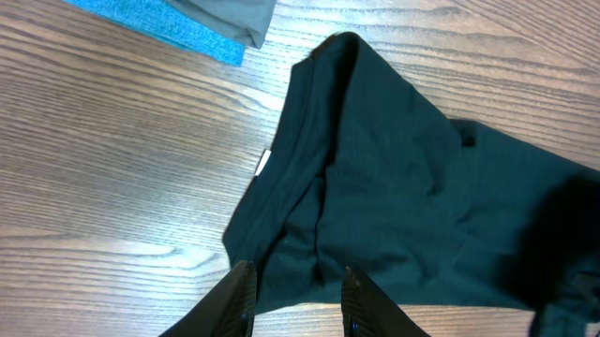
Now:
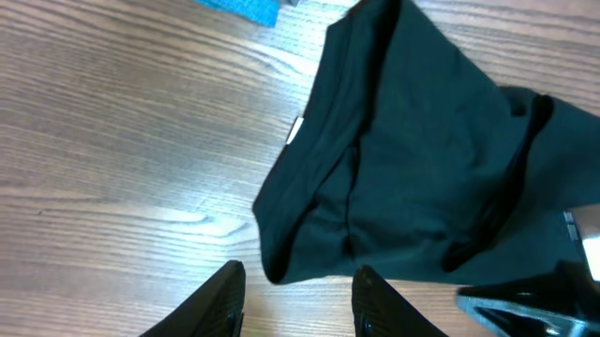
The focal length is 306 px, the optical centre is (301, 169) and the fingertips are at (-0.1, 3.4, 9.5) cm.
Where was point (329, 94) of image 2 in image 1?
[295, 128]
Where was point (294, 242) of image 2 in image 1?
[264, 271]
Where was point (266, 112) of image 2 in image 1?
[234, 145]
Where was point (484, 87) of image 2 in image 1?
[437, 120]
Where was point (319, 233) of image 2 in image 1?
[288, 261]
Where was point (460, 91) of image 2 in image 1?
[416, 123]
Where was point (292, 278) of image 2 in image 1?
[262, 308]
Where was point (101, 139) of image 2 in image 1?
[65, 174]
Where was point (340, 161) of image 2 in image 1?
[307, 191]
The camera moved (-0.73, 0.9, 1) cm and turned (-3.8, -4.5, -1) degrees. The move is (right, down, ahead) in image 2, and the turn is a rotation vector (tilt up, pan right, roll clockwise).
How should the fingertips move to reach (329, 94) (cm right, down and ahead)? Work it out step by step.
Same point in image 1: (295, 128)
Lens distortion: small, but the point shifts too little to triangulate reliably
Estimated depth ≈ 26.0 cm
Right of the camera = (x - centre x) · depth / focal length = (329 - 301) · 26.0 / 306 = 2.4 cm
Down from the camera = (y - centre y) · depth / focal length = (94 - 169) · 26.0 / 306 = -6.4 cm
Offset = (right, down, depth) - fingertips = (2.4, -6.4, 26.0) - (-0.1, 3.4, 9.5) = (2.5, -9.8, 16.5) cm
Between the fingers? no
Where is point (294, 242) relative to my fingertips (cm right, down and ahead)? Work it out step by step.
Same point in image 1: (264, 271)
Lens distortion: small
Corrected for the turn = (264, 271) rotated by (3.8, 4.5, 1) degrees = (287, 248)
Shift in x = 287 - 294 = -7 px, too small to triangulate
Estimated depth ≈ 30.3 cm
Right of the camera = (x - centre x) · depth / focal length = (294 - 301) · 30.3 / 306 = -0.7 cm
Down from the camera = (y - centre y) · depth / focal length = (242 - 169) · 30.3 / 306 = 7.2 cm
Offset = (right, down, depth) - fingertips = (-0.7, 7.2, 30.3) - (-0.1, 3.4, 9.5) = (-0.6, 3.8, 20.8) cm
Between the fingers? no
